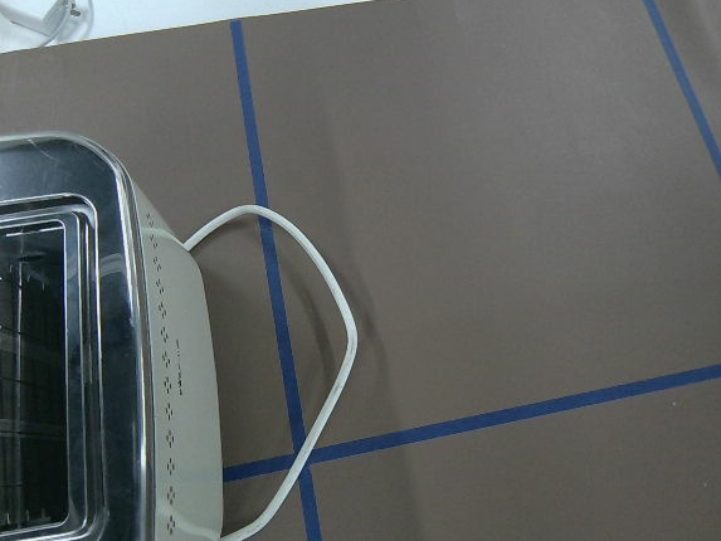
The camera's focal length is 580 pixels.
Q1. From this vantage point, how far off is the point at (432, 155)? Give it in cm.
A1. I'd estimate 50.8 cm.

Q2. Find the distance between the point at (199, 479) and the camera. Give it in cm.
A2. It's roughly 34.1 cm from the lens.

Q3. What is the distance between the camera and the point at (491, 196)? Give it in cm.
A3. Depth: 49.7 cm.

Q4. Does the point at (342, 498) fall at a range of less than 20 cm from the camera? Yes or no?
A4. no

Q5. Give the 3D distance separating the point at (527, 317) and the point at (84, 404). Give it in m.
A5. I get 0.328 m.

